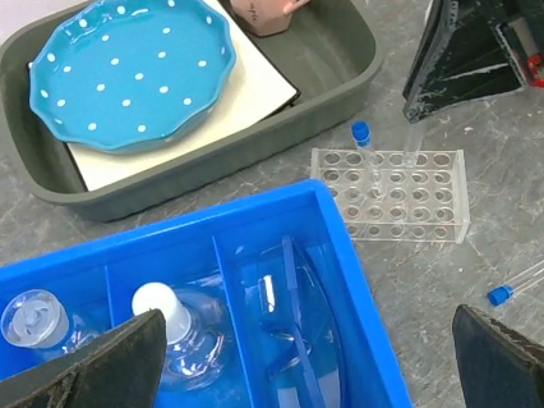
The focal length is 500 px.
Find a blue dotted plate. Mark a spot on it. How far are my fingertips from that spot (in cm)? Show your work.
Where the fingertips would meet: pixel (309, 321), depth ~ 14.9 cm
Blue dotted plate: pixel (133, 72), depth ~ 48.2 cm
Forward = object depth - fingertip depth = 48.2 - 14.9 = 33.3 cm
Right of the fingertips ~ -17.4 cm
Down from the fingertips ~ -19.9 cm
Distance = sqrt(forward**2 + right**2 + down**2) = sqrt(33.3**2 + (-17.4)**2 + (-19.9)**2) = 42.5 cm
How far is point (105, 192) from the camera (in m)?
0.404
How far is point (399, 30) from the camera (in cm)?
56.3
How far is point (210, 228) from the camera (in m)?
0.366
